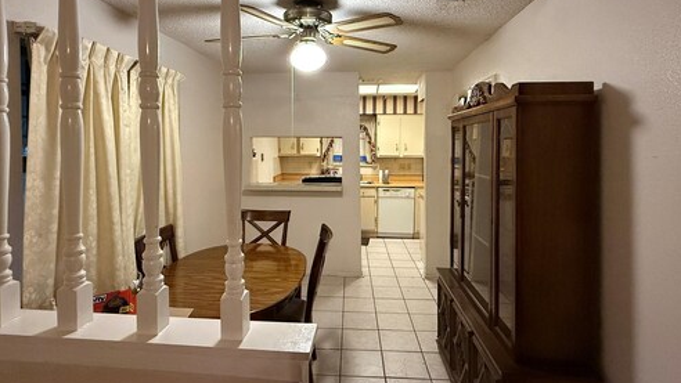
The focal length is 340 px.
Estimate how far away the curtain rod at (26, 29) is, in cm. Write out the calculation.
Opposite edges: (10, 24), (44, 27)
Real size ≈ 15.1 cm
Size in the image = √((44 - 10)² + (27 - 24)²) = 34 px
Distance from the camera = focal length · real size / size in the image = 340 · 15.1 / 34 = 151.0 cm
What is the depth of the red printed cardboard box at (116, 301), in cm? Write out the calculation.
Opposite edges: (93, 301), (135, 301)
Real size ≈ 19.0 cm
Size in the image = 135 - 93 = 42 px
Distance from the camera = focal length · real size / size in the image = 340 · 19.0 / 42 = 153.8 cm
